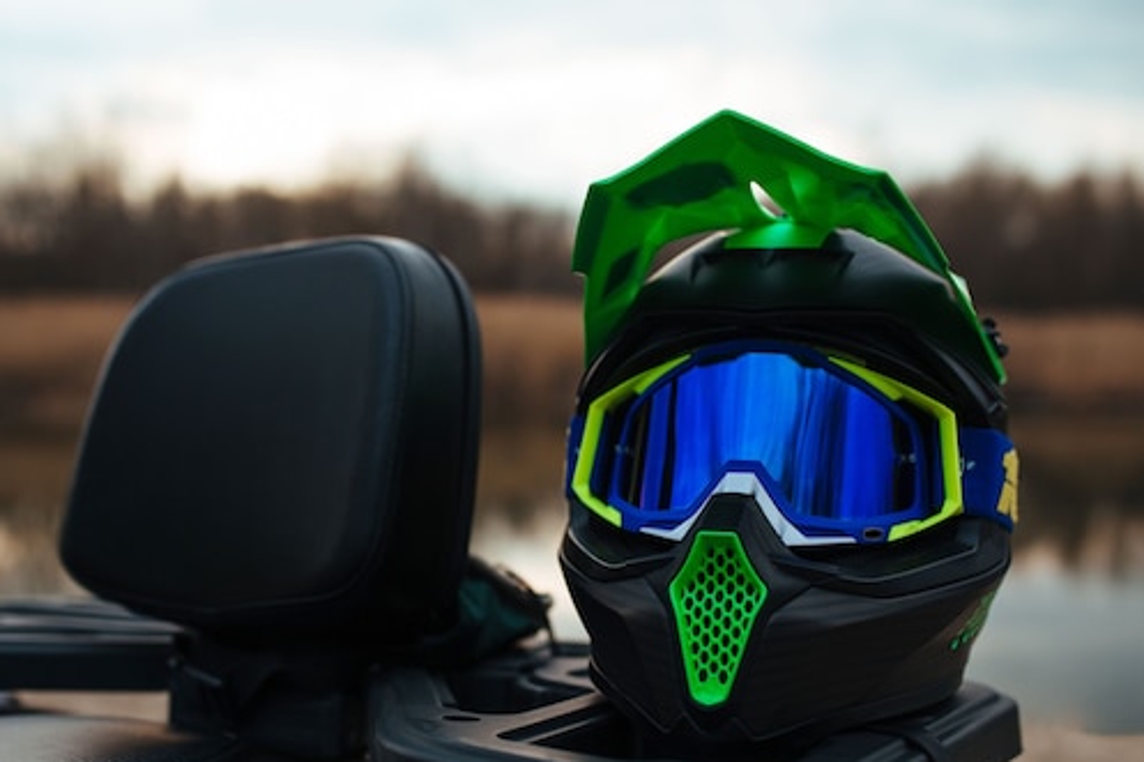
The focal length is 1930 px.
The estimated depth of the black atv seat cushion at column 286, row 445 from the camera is 113.6 cm.
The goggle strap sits 96.6 cm from the camera.
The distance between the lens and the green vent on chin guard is 91.0 cm.
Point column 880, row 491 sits 94.6 cm from the camera.
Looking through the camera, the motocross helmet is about 94.0 cm away.
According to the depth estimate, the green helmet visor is 98.2 cm from the camera.
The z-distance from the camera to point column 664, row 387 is 98.0 cm.
